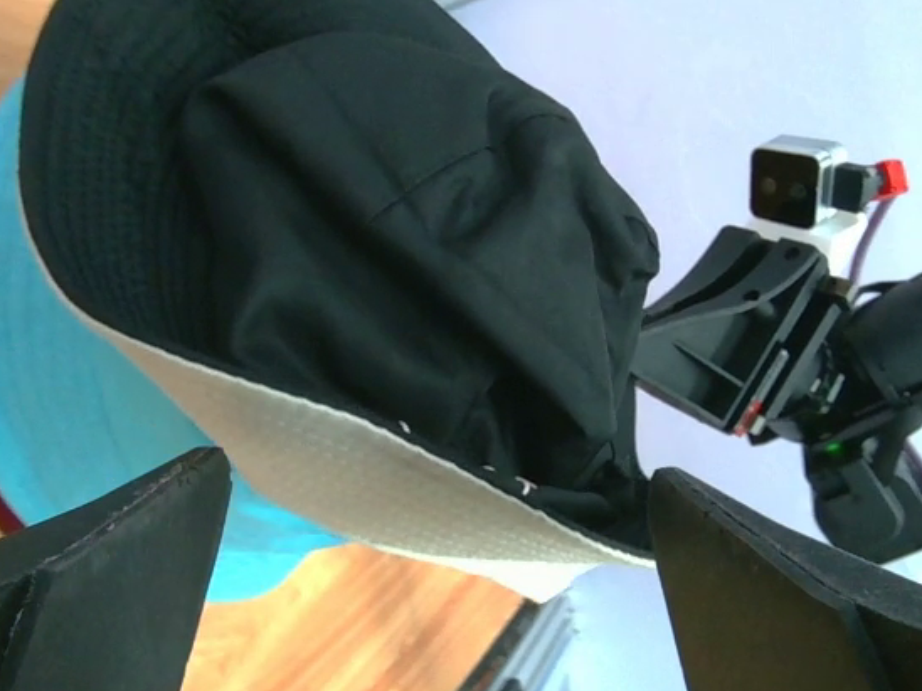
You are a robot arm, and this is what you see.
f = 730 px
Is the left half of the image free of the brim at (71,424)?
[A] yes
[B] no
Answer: B
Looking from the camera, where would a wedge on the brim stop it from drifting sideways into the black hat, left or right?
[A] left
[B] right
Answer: B
